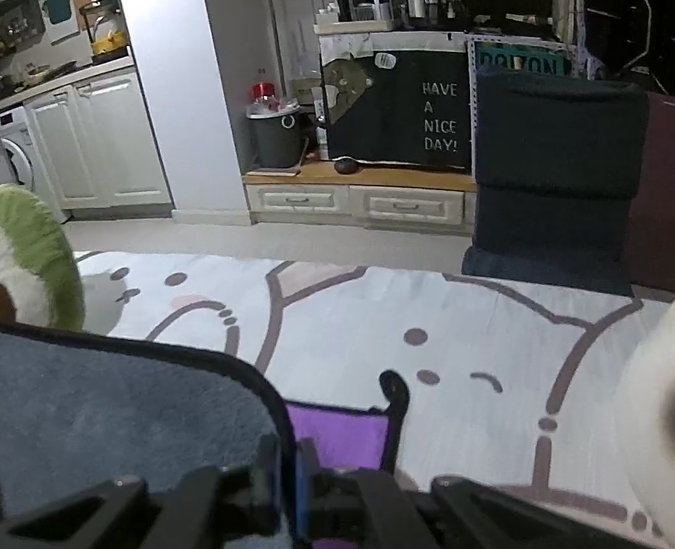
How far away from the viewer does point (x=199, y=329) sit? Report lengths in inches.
around 16.3 inches
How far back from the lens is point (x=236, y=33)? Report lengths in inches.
around 76.7 inches
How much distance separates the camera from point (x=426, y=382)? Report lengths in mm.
around 338 millimetres
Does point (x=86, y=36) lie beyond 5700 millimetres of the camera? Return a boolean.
false
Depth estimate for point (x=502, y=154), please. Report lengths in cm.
around 93.2 centimetres
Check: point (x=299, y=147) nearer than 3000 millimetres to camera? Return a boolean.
true
